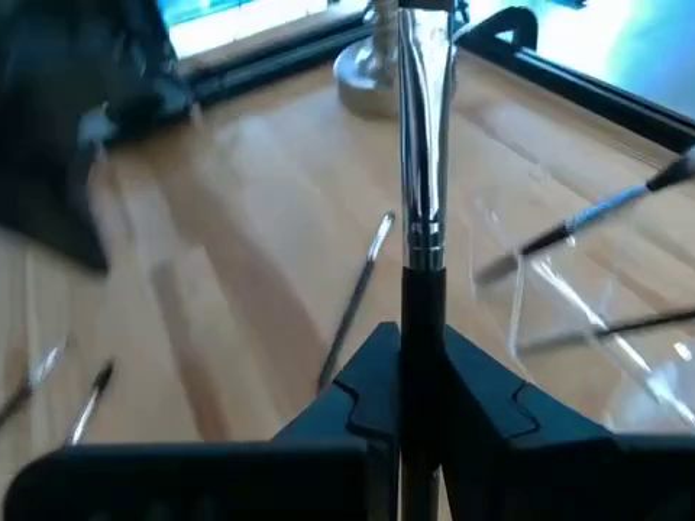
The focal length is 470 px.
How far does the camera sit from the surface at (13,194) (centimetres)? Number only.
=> 23.6
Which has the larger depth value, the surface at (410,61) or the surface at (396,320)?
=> surface at (396,320)
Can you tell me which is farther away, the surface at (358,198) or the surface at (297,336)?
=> surface at (358,198)
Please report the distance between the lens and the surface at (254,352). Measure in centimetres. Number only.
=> 29.9
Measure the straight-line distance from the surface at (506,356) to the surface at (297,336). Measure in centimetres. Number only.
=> 12.8
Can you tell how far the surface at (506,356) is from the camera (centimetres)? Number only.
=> 26.6
